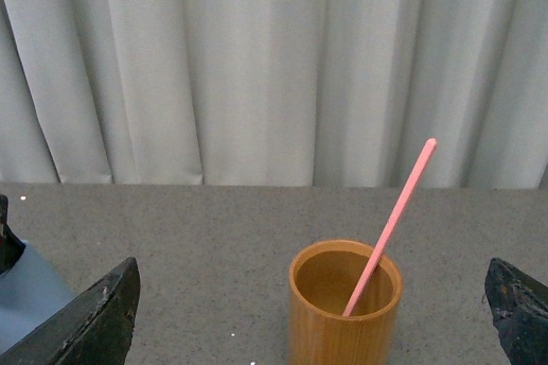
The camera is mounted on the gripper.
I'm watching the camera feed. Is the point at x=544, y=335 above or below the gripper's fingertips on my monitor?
In the image, the point at x=544, y=335 is below the gripper's fingertips.
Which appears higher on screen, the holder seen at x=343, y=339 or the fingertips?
In the photo, the fingertips appear higher than the holder seen at x=343, y=339.
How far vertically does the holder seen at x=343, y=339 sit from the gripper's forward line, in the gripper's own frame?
About 6.8 inches down.
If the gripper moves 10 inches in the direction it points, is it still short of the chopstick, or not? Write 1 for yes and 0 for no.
0
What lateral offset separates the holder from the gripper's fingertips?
1.7 inches right or so.
